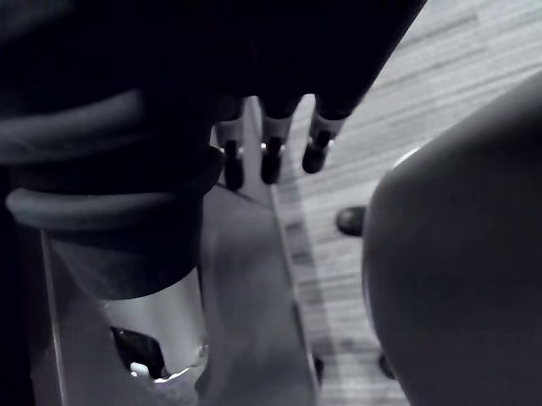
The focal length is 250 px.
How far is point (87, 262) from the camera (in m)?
0.057
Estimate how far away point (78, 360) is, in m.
0.103
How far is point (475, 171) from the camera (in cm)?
14.1
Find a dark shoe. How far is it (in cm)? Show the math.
Position in the image: (351, 217)
Endpoints: (347, 234), (351, 207)
Size in the image = sqrt((351 - 347)^2 + (234 - 207)^2) = 27 px
Actual size ≈ 5.9 cm
Depth = focal length * actual size / size in the image = 250 * 5.9 / 27 = 54.6 cm
